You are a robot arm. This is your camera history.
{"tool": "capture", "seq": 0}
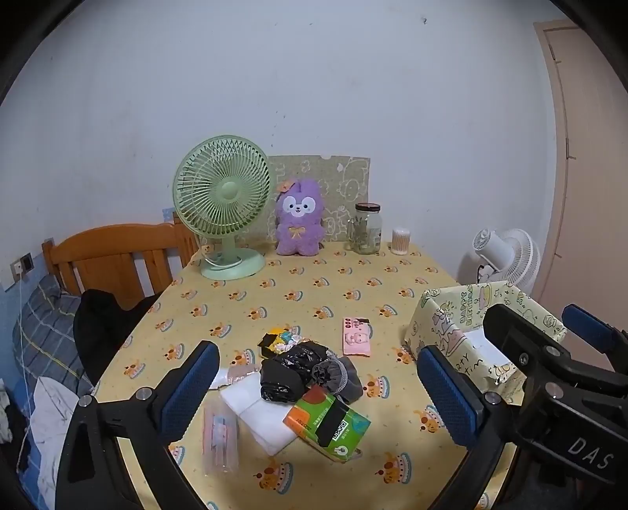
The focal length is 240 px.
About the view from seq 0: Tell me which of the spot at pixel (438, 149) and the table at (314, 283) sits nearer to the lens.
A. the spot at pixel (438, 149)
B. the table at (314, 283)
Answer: B
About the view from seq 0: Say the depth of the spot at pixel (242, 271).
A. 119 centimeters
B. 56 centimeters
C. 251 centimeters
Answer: B
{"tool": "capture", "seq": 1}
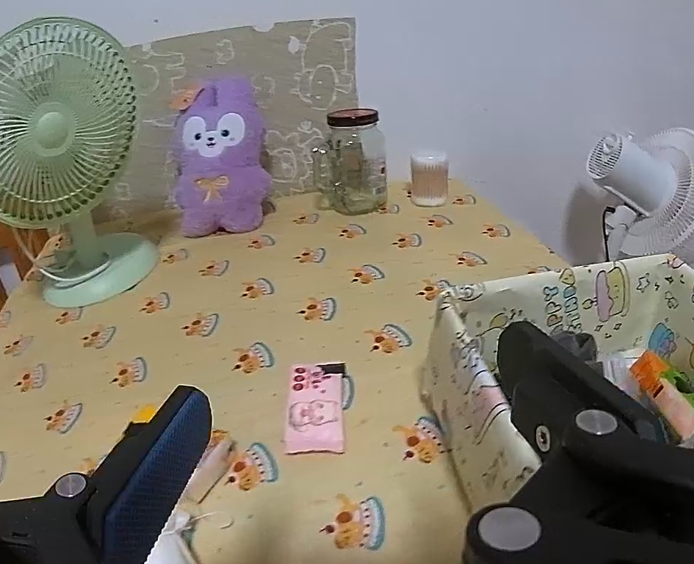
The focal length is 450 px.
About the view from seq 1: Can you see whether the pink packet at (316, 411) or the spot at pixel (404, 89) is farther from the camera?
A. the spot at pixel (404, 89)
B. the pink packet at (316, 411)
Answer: A
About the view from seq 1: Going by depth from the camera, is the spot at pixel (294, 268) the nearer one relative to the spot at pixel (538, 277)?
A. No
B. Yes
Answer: A
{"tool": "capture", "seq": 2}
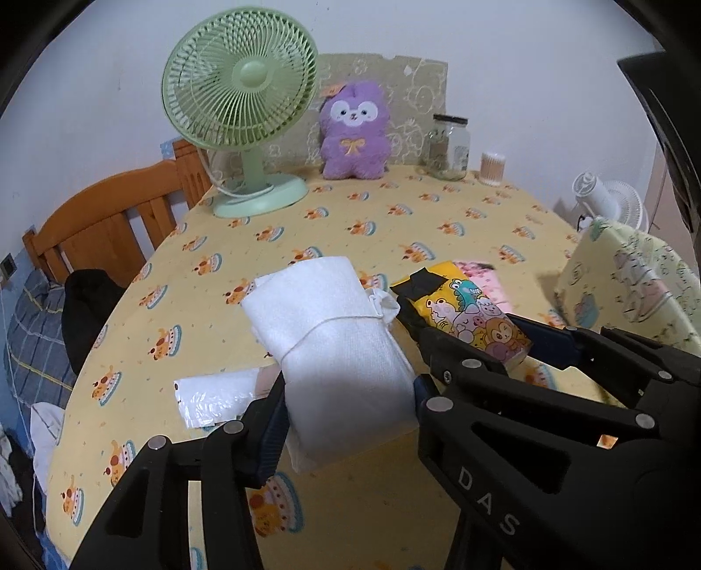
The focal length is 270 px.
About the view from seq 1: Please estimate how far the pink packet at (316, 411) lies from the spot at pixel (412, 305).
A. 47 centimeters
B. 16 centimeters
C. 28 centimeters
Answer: B
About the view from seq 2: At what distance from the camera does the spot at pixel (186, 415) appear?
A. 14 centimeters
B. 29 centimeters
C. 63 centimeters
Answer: A
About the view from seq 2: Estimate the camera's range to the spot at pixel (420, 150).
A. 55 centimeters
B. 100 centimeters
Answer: A
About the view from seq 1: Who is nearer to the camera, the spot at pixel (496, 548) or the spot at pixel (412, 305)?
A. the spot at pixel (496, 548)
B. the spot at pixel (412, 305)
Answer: A
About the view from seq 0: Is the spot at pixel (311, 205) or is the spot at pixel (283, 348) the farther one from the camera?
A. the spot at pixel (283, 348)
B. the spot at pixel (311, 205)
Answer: B
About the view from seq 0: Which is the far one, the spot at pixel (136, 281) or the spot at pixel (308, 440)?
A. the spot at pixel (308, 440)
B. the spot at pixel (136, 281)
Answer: B
